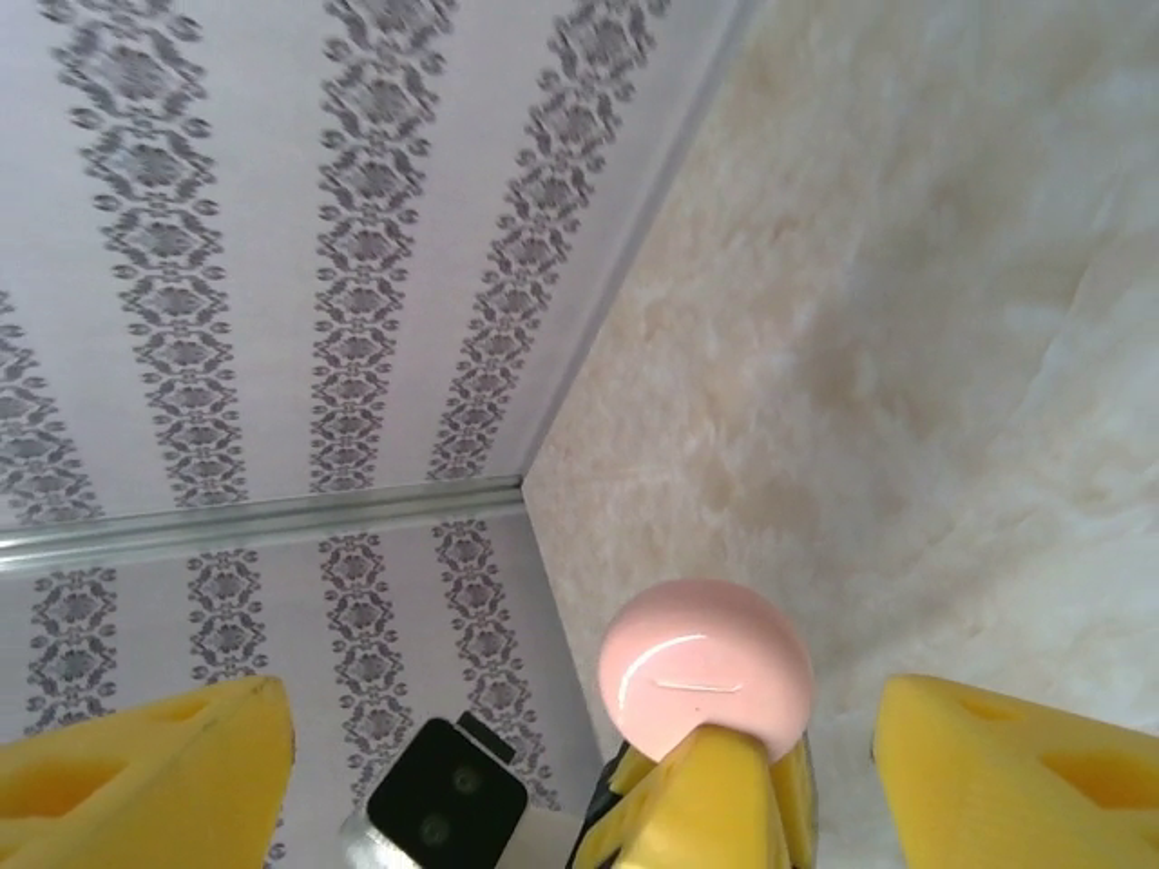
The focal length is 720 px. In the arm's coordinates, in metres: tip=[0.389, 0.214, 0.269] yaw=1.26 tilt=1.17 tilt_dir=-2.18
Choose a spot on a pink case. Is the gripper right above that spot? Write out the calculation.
Pink case: at (705, 668)
Spot straight below the gripper: right of the image
Error right in the image ≈ -0.040 m
Error up in the image ≈ -0.023 m
Image right, in the arm's axes = (cos(yaw), sin(yaw)) = (cos(1.26), sin(1.26)) = (0.306, 0.952)
Image up, in the arm's axes = (-sin(yaw), cos(yaw)) = (-0.952, 0.306)
Move = error right × image right + error up × image up = -0.040 × (0.306, 0.952) + (-0.023) × (-0.952, 0.306) = (0.010, -0.045) m
New position = tip + move = (0.389, 0.214) + (0.010, -0.045) = (0.399, 0.169) m
Distance to move = √(0.010² + (-0.045)²) = 0.046 m
Lined up (within 0.02 m)? 0.046 ≥ 0.02, so no
